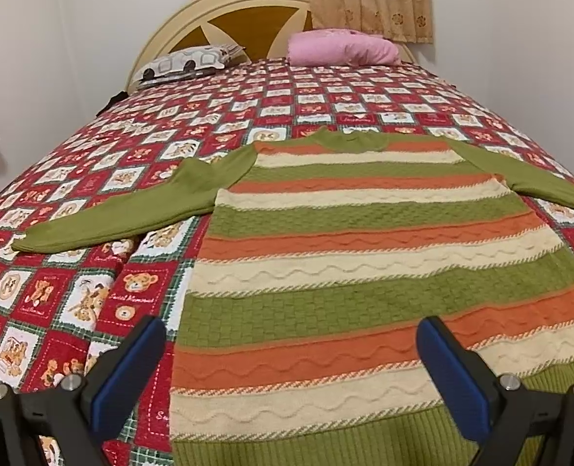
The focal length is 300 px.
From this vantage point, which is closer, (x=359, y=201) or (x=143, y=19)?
(x=359, y=201)

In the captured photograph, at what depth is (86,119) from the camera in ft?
5.552

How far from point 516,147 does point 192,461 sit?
0.717 metres

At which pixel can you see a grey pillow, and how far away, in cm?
[187, 62], 129.8 cm

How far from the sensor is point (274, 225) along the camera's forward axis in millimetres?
313

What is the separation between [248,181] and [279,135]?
192 mm

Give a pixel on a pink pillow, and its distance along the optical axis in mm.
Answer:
(340,47), 1134 mm

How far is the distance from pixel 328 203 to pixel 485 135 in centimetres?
45.6

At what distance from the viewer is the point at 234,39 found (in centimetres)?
147.7

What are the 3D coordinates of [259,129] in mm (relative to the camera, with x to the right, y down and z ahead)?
(-57, -211, 585)

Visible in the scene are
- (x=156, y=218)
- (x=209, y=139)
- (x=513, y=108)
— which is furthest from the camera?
(x=513, y=108)

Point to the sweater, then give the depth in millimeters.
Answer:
(346, 270), 254 millimeters

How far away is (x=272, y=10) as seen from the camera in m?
1.361

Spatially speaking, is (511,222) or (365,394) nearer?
(365,394)

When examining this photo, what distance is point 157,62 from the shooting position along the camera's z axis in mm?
1320

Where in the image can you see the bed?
(27, 315)

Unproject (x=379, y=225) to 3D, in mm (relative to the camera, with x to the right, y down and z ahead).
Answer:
(95, -8, 298)

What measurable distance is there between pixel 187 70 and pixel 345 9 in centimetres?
93.6

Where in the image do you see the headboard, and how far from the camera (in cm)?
(228, 12), 136.3 cm

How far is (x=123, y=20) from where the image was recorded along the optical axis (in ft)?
4.383

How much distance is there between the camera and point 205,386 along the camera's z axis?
0.604 feet

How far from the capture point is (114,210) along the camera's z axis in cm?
38.9
